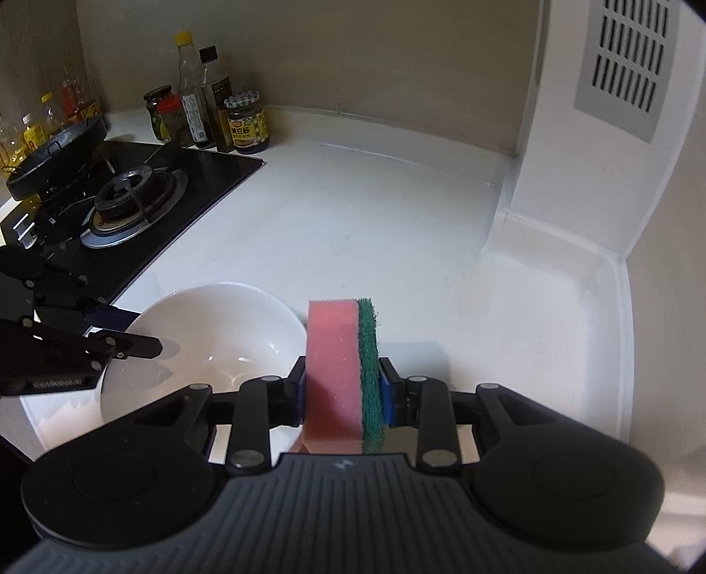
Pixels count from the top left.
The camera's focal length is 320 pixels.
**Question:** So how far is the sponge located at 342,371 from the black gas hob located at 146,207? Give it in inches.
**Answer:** 16.5 in

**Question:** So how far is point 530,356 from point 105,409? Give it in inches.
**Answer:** 13.6 in

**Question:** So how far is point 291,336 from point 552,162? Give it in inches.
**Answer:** 10.4 in

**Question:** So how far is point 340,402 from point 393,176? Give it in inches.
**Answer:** 15.1 in

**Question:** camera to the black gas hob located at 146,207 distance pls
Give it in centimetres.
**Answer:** 40.2 cm

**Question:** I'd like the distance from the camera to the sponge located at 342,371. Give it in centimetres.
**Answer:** 12.3 cm

